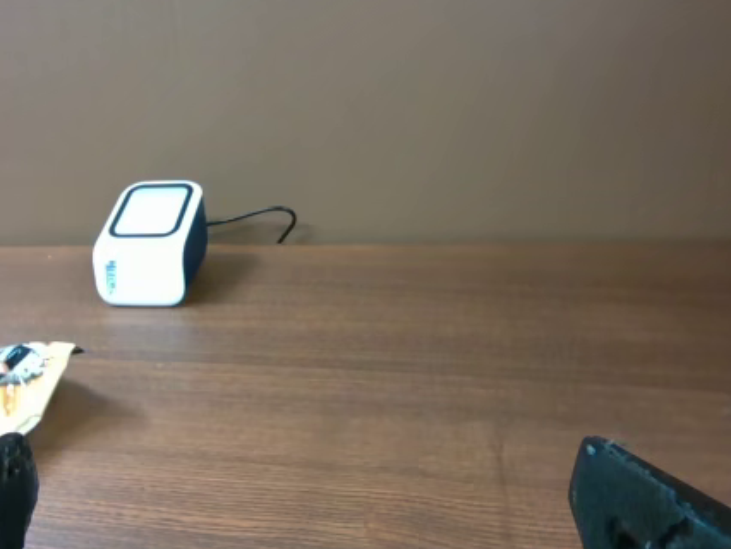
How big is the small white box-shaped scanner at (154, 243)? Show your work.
Actual size ≈ 10.4 cm
Edge pixels: (96, 243), (206, 243)
Size in pixels = 206 - 96 = 110 px
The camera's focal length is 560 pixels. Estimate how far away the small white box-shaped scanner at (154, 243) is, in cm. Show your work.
Distance = focal length * actual size / size in pixels = 560 * 10.4 / 110 = 52.9 cm
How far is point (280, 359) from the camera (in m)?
0.438
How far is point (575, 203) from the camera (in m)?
0.586
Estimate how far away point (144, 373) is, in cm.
43.3
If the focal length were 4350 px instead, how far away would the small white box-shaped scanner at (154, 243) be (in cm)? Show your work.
Distance = focal length * actual size / size in pixels = 4350 * 10.4 / 110 = 411.3 cm
